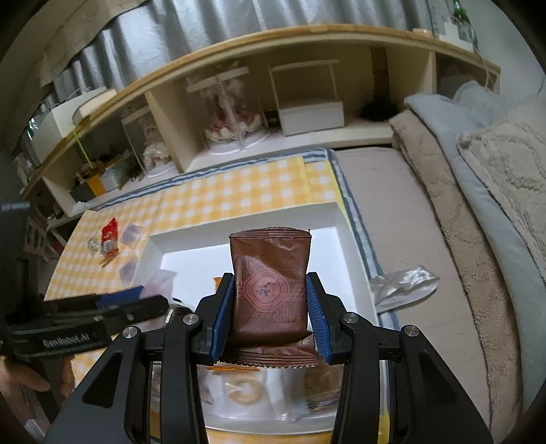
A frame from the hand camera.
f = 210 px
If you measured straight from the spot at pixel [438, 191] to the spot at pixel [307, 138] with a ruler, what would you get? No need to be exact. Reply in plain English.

~334 mm

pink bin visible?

no

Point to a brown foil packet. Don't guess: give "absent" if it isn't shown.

[270, 290]

